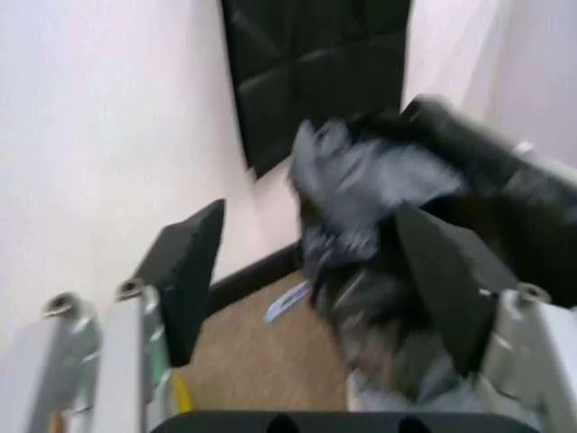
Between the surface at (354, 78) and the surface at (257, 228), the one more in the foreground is the surface at (354, 78).
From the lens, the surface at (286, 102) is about 441 millimeters away.
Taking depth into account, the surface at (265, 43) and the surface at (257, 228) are 255 millimeters apart.
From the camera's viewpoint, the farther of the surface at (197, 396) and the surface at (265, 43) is the surface at (197, 396).
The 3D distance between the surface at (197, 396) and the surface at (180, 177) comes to 267 millimeters.
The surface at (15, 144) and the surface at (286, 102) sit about 334 millimeters from each other.
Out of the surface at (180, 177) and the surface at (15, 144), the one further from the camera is the surface at (180, 177).
